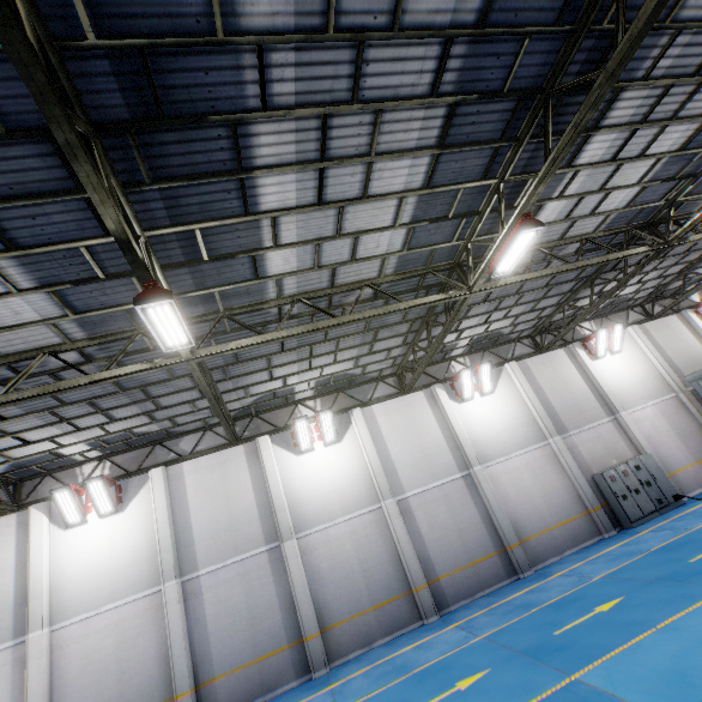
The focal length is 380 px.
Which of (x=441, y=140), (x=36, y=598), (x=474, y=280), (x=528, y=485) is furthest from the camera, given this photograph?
(x=528, y=485)

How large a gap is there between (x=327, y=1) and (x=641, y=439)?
20252 millimetres

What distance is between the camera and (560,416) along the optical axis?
17.7 metres

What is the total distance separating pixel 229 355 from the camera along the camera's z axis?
11.5 metres

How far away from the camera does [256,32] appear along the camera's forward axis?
4861 millimetres

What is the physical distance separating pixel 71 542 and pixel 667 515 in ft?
72.3

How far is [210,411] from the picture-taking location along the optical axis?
47.7ft

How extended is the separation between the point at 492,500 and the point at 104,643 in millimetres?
14150

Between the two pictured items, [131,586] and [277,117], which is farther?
[131,586]

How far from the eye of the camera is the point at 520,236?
8320 millimetres

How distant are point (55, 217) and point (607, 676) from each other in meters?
11.7

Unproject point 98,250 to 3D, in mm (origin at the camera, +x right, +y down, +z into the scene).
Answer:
(-4513, -1791, 6848)

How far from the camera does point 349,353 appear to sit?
14.3 m

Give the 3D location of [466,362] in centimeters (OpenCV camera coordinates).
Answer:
(560, 55, 1857)

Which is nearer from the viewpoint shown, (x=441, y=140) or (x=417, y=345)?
(x=441, y=140)

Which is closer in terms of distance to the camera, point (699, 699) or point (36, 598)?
point (699, 699)

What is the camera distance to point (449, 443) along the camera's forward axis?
16479 mm

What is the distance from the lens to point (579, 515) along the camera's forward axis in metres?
15.7

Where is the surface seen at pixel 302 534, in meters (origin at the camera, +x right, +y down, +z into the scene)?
(-1.79, 6.77, 14.17)

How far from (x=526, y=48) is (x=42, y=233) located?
8.45 metres

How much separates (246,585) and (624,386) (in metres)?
19.1

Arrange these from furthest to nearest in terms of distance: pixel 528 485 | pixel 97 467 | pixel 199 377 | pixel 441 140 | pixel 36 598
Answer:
1. pixel 528 485
2. pixel 97 467
3. pixel 36 598
4. pixel 199 377
5. pixel 441 140

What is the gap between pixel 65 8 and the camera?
4109 mm
